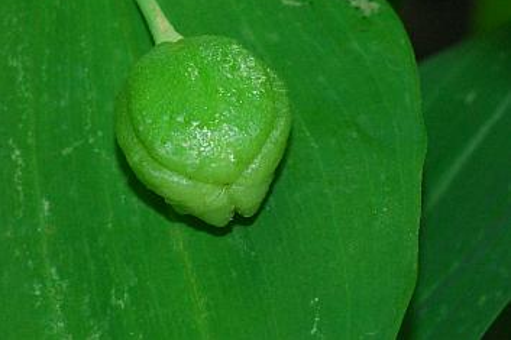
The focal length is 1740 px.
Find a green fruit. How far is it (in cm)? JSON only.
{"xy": [204, 126], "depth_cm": 12.5}
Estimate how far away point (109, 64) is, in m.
0.136
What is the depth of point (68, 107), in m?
0.133
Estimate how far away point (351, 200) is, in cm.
12.9
